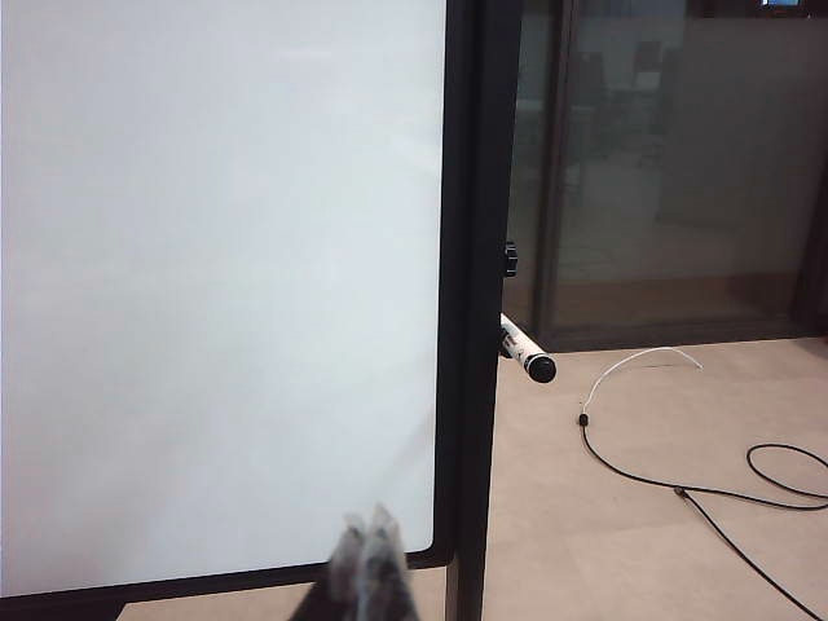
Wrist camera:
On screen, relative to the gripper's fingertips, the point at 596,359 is higher.
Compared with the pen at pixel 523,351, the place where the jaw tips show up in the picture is lower.
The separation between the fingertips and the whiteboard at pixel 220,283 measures 0.267 m.
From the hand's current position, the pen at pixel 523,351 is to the right.
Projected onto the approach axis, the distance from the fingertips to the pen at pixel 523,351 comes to 0.213 m.
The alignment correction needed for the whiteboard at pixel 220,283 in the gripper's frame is 0.110 m to the left and 0.082 m down.
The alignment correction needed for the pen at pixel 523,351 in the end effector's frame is 0.063 m to the right and 0.115 m down.
